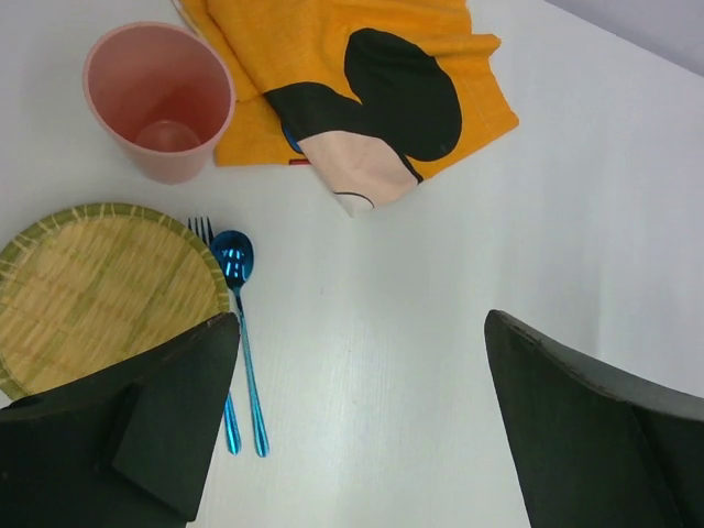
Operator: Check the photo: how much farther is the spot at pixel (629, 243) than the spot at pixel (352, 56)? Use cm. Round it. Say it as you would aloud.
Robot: Fifteen centimetres.
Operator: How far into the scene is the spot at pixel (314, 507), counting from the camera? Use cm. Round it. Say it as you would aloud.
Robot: Forty-one centimetres.
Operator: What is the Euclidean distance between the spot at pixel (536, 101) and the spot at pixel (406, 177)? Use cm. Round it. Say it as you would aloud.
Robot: Twenty-four centimetres.
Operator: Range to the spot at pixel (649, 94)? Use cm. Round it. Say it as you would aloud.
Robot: Sixty-four centimetres.
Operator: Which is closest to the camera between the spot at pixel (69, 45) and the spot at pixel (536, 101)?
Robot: The spot at pixel (69, 45).
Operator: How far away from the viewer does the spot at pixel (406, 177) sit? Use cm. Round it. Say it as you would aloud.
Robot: Forty-five centimetres.
